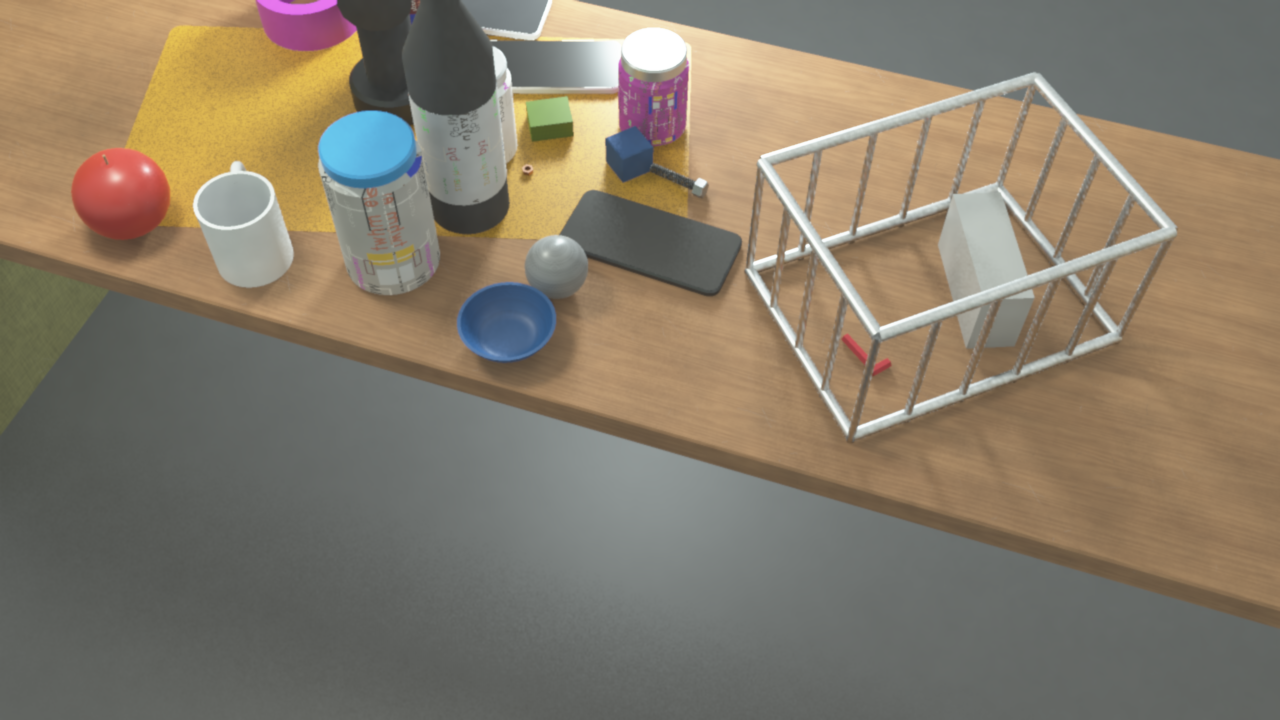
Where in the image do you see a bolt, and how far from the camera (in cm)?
[681, 180], 121.7 cm

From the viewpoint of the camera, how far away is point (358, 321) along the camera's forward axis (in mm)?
1128

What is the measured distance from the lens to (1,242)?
1.180 metres

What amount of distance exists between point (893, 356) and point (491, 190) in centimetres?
39.1

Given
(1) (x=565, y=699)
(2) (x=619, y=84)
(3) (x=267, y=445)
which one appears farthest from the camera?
(3) (x=267, y=445)

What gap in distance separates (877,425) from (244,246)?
56.6 centimetres

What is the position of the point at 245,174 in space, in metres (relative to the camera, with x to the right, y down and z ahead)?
(-0.350, -0.165, 1.125)

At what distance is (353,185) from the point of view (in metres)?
1.029

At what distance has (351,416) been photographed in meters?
1.801

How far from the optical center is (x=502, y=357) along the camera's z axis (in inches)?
43.26

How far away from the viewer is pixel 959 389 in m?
1.072

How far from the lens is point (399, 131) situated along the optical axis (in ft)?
3.450

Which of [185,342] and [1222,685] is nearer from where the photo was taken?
[1222,685]

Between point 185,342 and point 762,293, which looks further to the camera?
point 185,342

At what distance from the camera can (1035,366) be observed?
3.576 feet

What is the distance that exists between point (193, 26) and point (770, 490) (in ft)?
3.044

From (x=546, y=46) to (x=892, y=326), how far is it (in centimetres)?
57.2

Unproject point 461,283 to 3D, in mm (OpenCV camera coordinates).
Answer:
(-162, -70, 1154)

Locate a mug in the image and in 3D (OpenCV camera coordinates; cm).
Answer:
[252, 242], at (-33.8, -10.2, 110.6)
